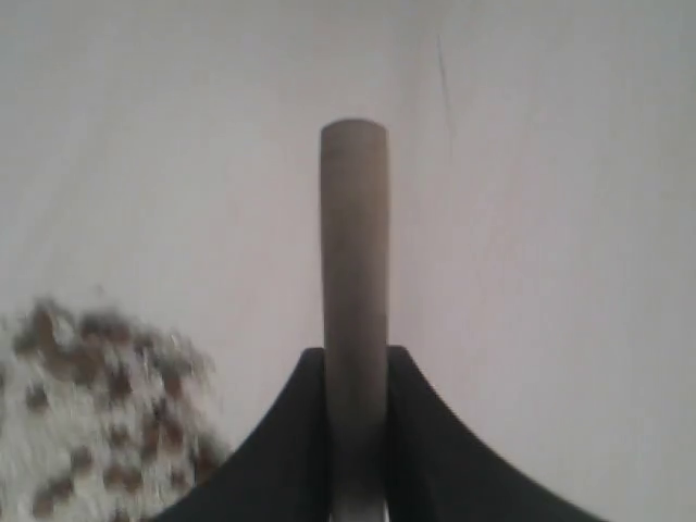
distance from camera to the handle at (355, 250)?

About 8.2 centimeters.

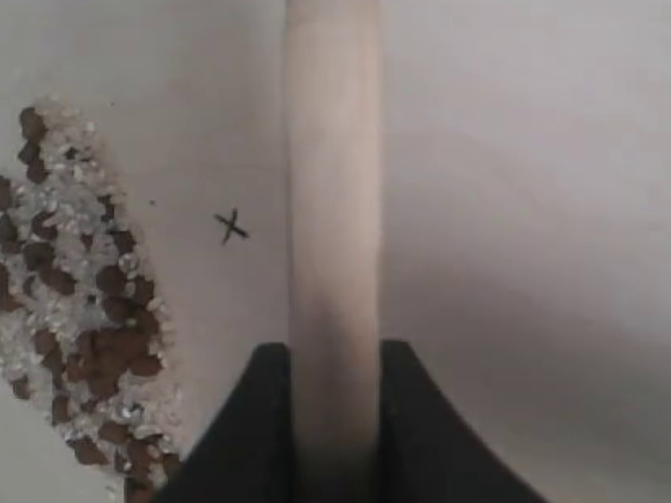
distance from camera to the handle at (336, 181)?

About 8.1 centimeters.

